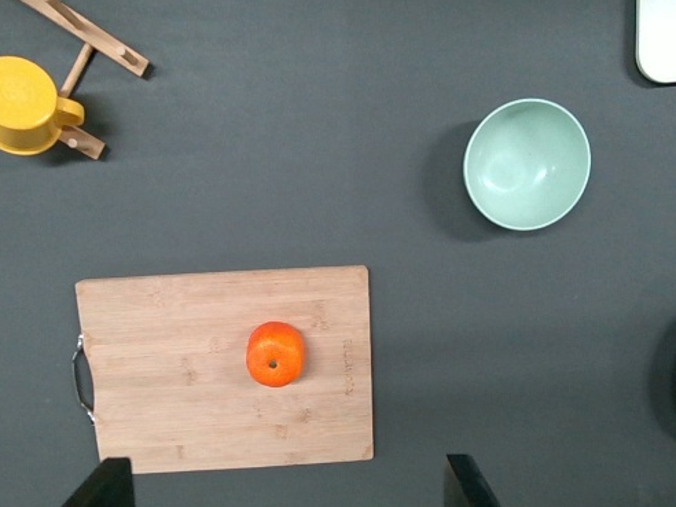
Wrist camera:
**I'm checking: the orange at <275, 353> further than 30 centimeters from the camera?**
Yep

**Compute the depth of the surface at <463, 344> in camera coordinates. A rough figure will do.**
About 64 centimeters

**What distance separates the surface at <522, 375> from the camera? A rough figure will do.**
About 65 centimeters

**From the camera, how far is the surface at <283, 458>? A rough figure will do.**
About 63 centimeters

